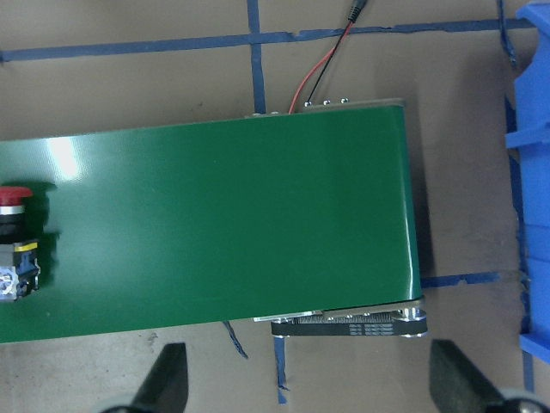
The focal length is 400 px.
The off-center distance of the blue bin at [531, 138] from the gripper centerline is 20.4 centimeters right.
The TCP, moving up or down in the tool frame to center on the blue bin at [531, 138], needs to go 9.5 centimeters up.
In the pointing direction, the distance still to close between the jaws and the blue bin at [531, 138] is 19.0 centimeters.
